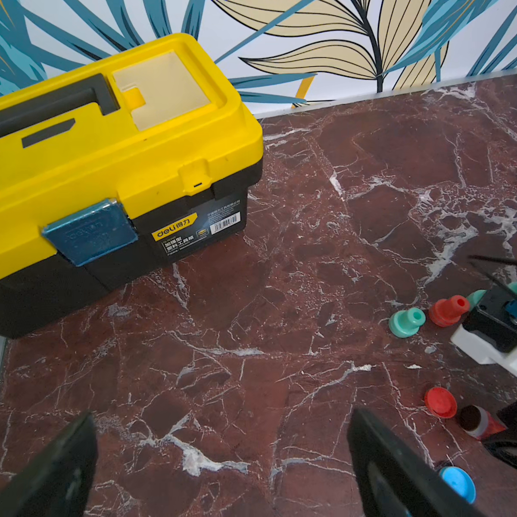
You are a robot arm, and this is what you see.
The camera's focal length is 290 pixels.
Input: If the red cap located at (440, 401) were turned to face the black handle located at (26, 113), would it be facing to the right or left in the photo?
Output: left
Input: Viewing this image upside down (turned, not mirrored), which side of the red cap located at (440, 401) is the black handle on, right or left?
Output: right
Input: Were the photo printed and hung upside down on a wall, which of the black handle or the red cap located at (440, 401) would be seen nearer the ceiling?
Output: the red cap
